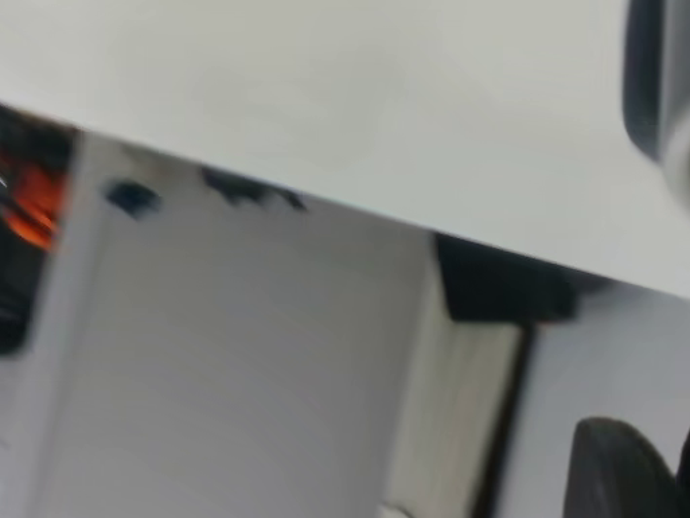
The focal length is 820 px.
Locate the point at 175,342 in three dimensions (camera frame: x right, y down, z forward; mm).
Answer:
(-299, 148, 1448)

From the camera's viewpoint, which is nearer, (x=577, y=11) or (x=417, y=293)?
(x=577, y=11)

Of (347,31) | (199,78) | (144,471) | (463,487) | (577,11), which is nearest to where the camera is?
(577,11)

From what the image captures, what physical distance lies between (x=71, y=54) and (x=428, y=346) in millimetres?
974

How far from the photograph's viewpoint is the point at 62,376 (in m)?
1.413

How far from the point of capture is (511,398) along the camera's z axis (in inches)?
47.41

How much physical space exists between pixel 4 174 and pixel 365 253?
4.472ft

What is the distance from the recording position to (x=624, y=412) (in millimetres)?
876

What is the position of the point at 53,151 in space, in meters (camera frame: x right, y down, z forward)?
(-0.843, -0.311, 2.408)

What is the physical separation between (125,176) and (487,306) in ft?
2.265

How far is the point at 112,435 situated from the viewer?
1410mm

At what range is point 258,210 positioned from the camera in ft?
4.923

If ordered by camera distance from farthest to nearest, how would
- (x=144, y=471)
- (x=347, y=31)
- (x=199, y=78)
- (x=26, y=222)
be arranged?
(x=26, y=222) > (x=144, y=471) > (x=199, y=78) > (x=347, y=31)

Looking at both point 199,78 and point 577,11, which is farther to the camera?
point 199,78

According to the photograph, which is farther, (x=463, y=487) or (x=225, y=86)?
(x=463, y=487)

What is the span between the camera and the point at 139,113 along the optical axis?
1.713 feet

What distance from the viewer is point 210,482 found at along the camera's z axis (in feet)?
4.667

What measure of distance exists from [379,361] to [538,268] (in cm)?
60.6

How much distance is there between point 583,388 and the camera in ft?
3.280

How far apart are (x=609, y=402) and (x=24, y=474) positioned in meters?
0.975

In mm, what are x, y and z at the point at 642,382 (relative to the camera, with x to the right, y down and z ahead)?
(308, 129, 857)

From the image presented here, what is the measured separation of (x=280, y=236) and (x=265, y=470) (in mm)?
420

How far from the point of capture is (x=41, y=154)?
240.4 cm
